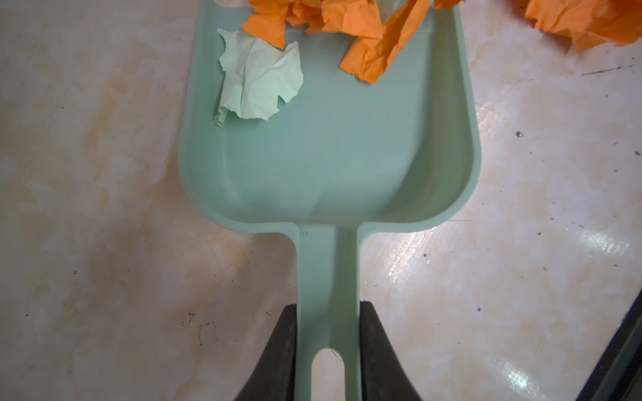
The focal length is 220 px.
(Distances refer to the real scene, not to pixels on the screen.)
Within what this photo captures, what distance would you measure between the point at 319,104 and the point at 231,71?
0.05m

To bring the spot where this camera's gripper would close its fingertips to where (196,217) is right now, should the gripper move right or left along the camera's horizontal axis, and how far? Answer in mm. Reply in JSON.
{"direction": "left", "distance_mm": 79}

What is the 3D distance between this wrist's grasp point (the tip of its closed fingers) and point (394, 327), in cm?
7.4

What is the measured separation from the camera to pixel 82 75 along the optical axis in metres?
0.14

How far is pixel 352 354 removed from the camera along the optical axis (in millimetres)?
69

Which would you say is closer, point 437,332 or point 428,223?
point 428,223

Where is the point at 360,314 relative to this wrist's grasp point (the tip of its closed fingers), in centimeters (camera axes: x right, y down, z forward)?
(1.4, -1.0, -1.5)

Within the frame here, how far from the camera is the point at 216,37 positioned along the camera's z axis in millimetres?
131

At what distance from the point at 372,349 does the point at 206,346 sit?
0.13m

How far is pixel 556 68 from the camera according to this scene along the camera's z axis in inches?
5.50

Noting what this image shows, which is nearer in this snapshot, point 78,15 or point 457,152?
point 457,152

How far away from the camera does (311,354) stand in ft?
0.22

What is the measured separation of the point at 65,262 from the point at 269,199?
5.29 inches

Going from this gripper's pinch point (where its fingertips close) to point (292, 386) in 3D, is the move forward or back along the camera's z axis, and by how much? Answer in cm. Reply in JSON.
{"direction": "back", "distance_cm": 3.4}

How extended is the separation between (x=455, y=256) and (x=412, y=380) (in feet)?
0.26

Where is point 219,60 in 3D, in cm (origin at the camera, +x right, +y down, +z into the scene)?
(-6.0, -7.1, 13.0)

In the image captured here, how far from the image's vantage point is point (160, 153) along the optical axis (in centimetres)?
13.8

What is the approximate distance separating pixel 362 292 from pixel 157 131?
158 millimetres

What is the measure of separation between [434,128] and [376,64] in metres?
0.05

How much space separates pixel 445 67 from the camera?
0.428 feet

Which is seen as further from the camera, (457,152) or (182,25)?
(182,25)

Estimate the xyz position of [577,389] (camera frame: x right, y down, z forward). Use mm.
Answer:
(164, 121, 146)

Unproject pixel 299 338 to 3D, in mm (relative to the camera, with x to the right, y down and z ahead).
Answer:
(-8, 47, 77)

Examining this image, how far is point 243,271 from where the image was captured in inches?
5.54

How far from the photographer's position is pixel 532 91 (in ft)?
0.46
